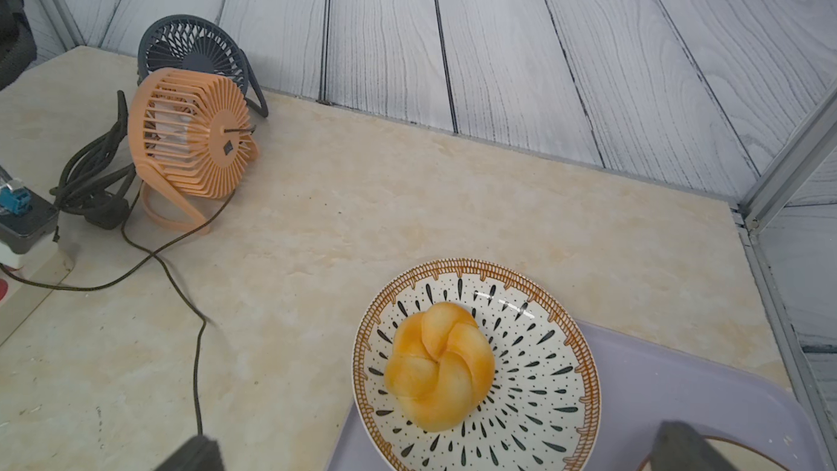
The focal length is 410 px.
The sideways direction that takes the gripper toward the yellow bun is right.
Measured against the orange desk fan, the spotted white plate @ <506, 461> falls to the right in the image.
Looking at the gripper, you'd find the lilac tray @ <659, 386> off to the right in this shot.
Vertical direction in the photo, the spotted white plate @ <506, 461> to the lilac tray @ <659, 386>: up.
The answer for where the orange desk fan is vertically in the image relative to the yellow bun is up.
